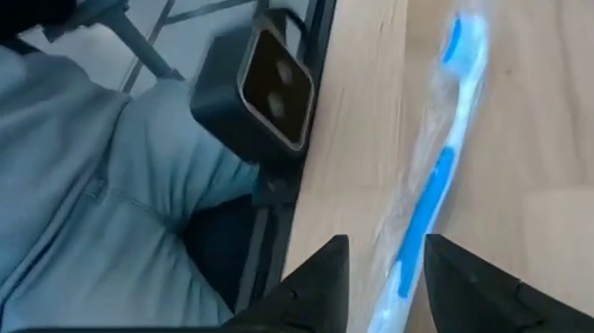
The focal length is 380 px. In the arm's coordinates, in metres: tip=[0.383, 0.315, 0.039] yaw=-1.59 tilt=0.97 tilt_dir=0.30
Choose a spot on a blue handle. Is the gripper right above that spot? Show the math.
Blue handle: at (423, 212)
Spot straight below the gripper: (410, 273)
Gap right in the picture ≈ 0.007 m
Gap up in the picture ≈ 0.022 m
Picture right, in the arm's axes = (cos(yaw), sin(yaw)) = (cos(-1.59), sin(-1.59)) = (-0.019, -1.000)
Picture up, in the arm's axes = (-sin(yaw), cos(yaw)) = (1.000, -0.019)
Move = gap right * picture right + gap up * picture up = 0.007 * (-0.019, -1.000) + 0.022 * (1.000, -0.019) = (0.022, -0.007) m
Target = tip + move = (0.383, 0.315) + (0.022, -0.007) = (0.405, 0.308) m
Length of the move = sqrt(0.022^2 + (-0.007)^2) = 0.023 m
Lined up (within 0.02 m)? 0.023 >= 0.02, so no
